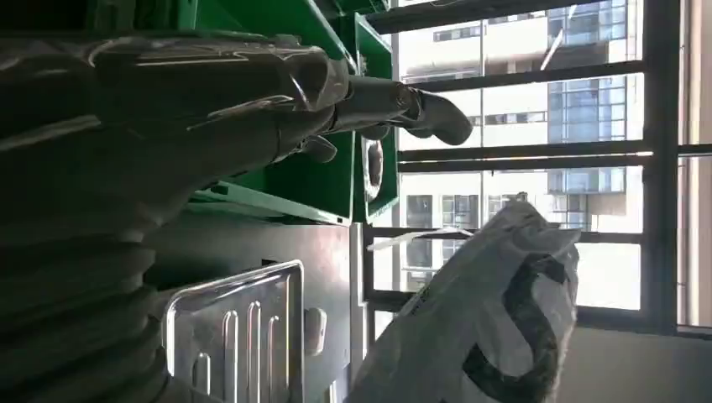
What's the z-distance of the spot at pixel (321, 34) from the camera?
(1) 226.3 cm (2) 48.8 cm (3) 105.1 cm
2
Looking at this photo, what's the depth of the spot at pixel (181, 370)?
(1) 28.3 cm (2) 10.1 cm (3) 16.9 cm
1
